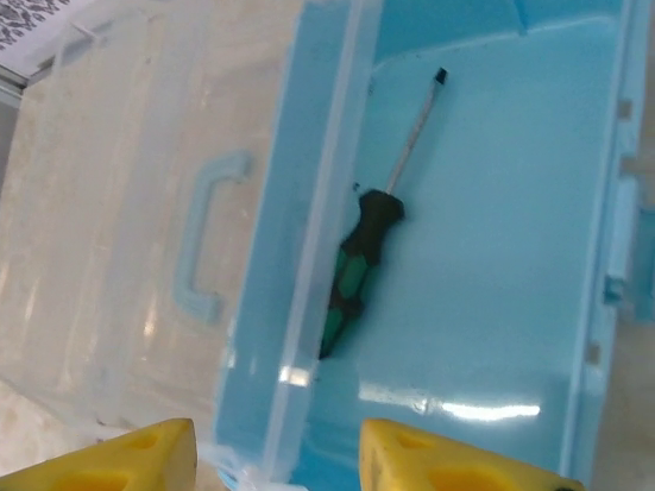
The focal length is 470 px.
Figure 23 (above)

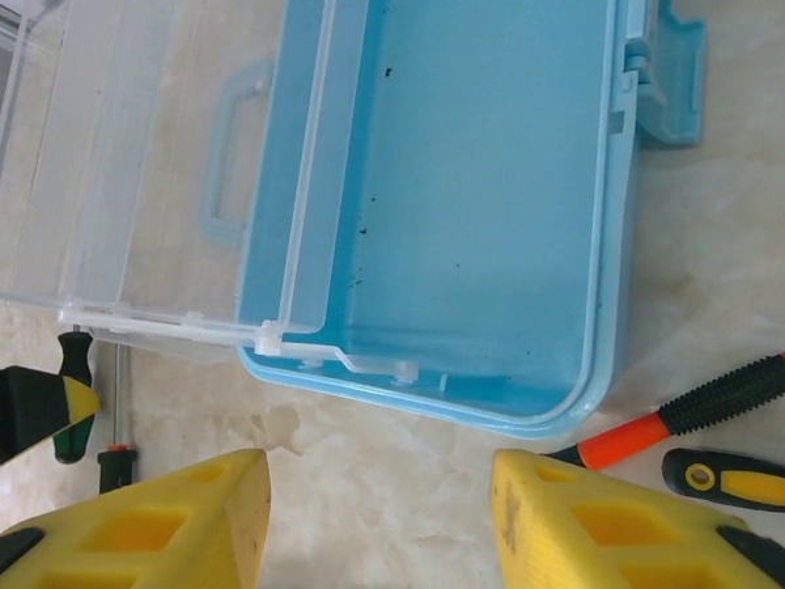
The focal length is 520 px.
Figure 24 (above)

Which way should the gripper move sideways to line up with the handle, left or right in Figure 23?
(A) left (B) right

A

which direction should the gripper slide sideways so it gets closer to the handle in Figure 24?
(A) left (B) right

B

